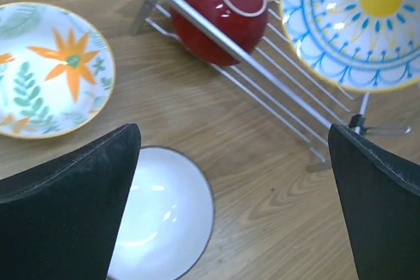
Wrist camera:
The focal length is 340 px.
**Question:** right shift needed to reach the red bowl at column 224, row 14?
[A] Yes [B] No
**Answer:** B

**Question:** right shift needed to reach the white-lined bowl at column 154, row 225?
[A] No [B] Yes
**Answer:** A

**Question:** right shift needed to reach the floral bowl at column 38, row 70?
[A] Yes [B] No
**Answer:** B

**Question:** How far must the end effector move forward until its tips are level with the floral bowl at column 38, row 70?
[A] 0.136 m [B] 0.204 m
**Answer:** A

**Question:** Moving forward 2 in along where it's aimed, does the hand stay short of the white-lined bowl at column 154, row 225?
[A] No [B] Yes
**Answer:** A

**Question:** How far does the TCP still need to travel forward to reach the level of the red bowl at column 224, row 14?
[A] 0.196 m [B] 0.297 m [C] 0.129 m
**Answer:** A

